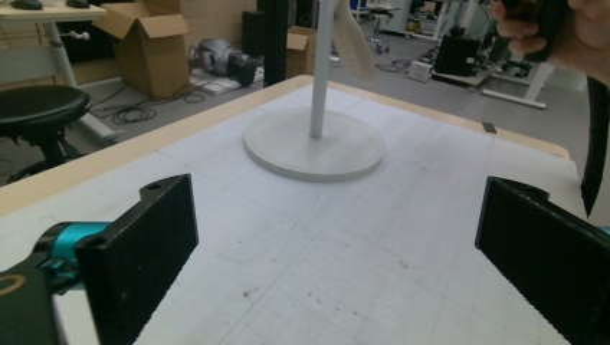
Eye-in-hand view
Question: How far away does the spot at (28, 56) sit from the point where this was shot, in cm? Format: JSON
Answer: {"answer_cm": 150.7}

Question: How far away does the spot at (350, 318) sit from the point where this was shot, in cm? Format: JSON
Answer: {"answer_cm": 24.5}

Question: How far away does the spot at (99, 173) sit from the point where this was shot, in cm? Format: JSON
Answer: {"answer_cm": 38.1}

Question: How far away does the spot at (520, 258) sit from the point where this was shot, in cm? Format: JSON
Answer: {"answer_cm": 6.9}

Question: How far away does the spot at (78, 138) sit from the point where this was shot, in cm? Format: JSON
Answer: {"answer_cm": 164.4}

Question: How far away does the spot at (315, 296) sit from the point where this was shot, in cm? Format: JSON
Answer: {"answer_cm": 25.8}

